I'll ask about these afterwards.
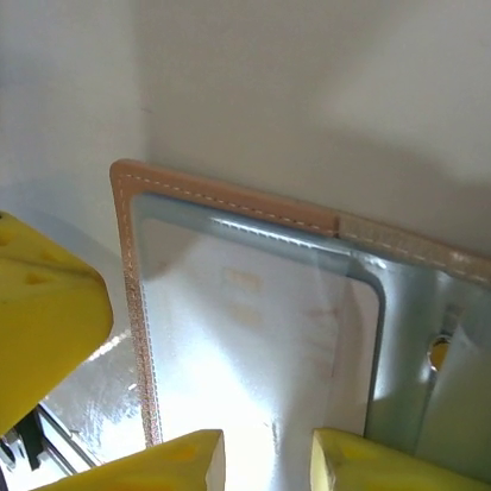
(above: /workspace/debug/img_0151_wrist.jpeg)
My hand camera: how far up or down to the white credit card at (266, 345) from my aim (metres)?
Up by 0.018 m

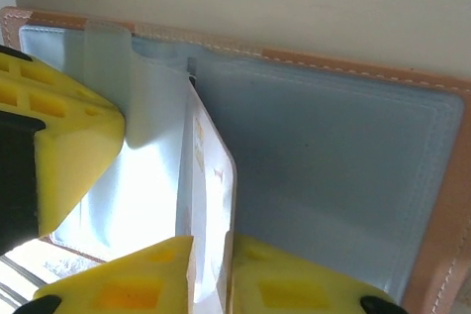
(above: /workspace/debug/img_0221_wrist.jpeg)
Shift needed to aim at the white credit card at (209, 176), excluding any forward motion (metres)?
Left by 0.000 m / up by 0.009 m

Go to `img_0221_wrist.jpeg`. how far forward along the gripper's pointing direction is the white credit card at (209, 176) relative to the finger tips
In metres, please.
Approx. 0.019 m

